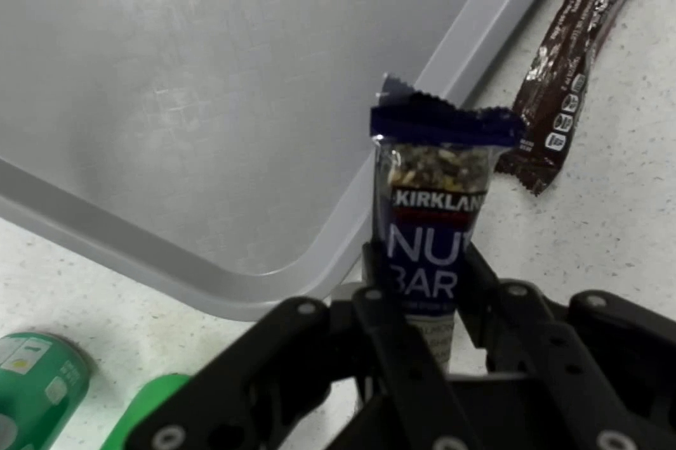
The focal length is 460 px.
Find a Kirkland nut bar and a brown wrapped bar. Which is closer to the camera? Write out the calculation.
Kirkland nut bar: at (435, 183), depth ≈ 13.5 cm
Brown wrapped bar: at (558, 101), depth ≈ 19.9 cm
Depths: 13.5 < 19.9
Answer: Kirkland nut bar
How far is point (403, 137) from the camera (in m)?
0.133
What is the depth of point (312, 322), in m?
0.113
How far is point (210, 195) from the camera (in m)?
0.234
